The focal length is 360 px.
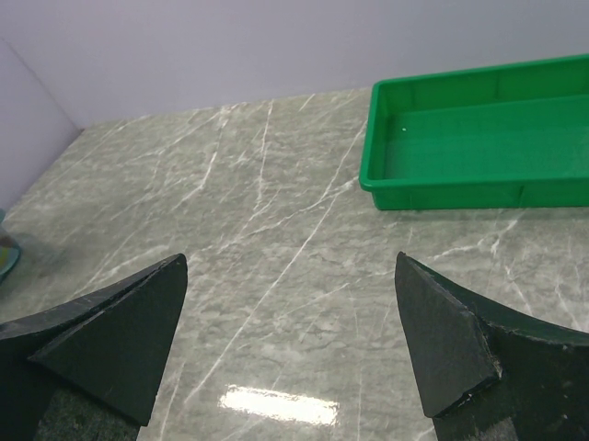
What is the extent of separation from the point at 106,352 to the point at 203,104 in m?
0.816

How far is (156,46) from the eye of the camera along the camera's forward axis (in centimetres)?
74.0

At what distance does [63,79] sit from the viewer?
864mm

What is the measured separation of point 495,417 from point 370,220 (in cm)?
42.0

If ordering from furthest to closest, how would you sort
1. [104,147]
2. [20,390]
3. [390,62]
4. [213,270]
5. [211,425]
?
1. [104,147]
2. [390,62]
3. [213,270]
4. [211,425]
5. [20,390]

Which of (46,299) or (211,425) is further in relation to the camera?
(46,299)

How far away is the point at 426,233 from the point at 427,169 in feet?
0.378

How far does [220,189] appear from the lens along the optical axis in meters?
0.618

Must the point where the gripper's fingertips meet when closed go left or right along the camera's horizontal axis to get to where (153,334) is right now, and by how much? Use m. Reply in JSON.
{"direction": "left", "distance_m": 0.042}

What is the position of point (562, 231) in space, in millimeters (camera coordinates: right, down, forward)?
(295, 14, 403)

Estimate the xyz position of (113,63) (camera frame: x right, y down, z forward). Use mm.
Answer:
(-419, -347, 798)

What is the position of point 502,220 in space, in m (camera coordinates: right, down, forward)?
(0.242, 0.002, 0.433)

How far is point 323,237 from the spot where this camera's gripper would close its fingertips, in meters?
0.343

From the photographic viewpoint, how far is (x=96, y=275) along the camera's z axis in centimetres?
56.3

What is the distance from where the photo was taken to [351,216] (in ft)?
1.643

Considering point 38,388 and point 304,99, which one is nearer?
point 38,388

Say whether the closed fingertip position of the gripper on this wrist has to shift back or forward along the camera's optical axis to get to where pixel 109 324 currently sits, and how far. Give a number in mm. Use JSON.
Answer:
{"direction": "back", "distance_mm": 59}

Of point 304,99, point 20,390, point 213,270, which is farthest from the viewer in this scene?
point 304,99

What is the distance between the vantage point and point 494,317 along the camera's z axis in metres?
0.082

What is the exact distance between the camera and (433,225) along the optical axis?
455 mm

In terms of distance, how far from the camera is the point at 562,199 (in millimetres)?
411

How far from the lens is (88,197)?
71.4 centimetres

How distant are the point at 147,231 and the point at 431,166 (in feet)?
1.507

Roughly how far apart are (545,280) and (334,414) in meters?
0.256

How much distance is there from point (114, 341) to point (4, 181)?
96.1 centimetres

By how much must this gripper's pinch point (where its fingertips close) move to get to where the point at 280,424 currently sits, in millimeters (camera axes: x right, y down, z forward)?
(-16, 183, 203)

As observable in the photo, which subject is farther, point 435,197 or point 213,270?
point 213,270
